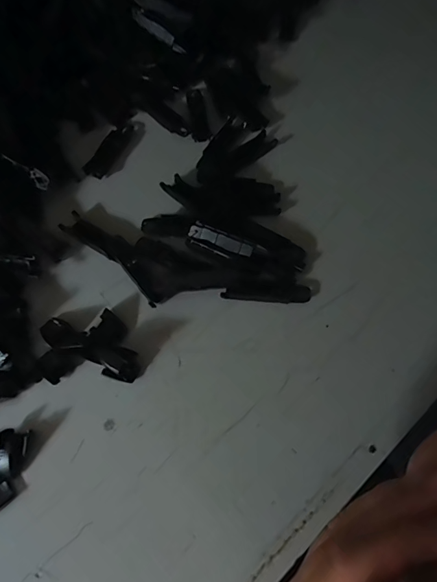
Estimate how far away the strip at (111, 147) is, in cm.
37.8
